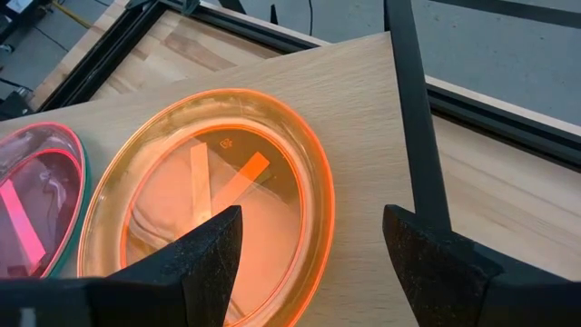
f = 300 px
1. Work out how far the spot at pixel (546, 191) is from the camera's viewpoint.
The depth is 24.2 cm.
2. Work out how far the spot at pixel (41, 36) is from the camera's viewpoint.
The depth is 252.7 cm.
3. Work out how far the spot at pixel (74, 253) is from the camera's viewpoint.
The depth is 19.5 cm.
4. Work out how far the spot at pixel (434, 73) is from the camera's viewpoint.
The depth is 116.3 cm.
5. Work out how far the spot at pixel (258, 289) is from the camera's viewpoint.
The depth is 15.3 cm.
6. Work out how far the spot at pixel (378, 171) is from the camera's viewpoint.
The depth is 15.1 cm.
